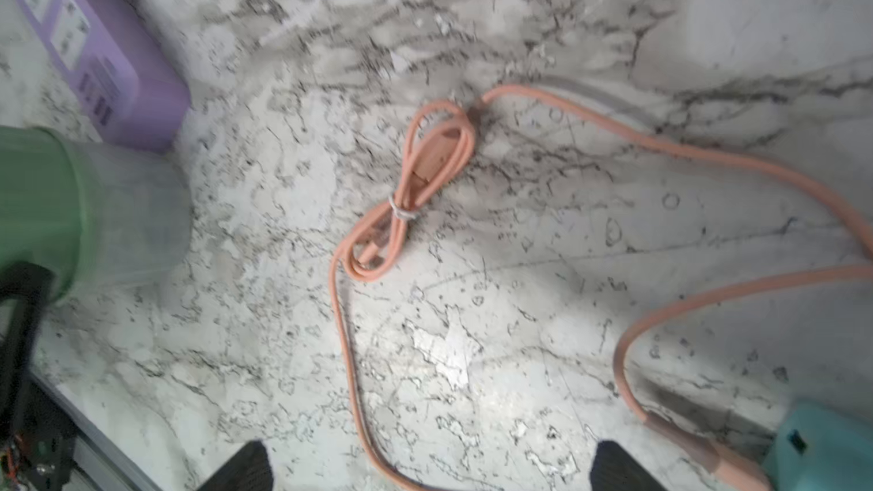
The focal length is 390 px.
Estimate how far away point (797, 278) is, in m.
0.13
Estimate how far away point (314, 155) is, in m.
0.21
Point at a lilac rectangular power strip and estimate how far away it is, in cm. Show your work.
Location: (133, 95)
Opposite edges: (60, 71), (137, 16)
Apparent span = √((137 − 60)² + (71 − 16)²) = 95 px
Physical span ≈ 6.0 cm
Depth = focal length × physical span ÷ apparent span = 390 × 6.0 ÷ 95 = 24.6 cm
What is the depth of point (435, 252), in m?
0.19
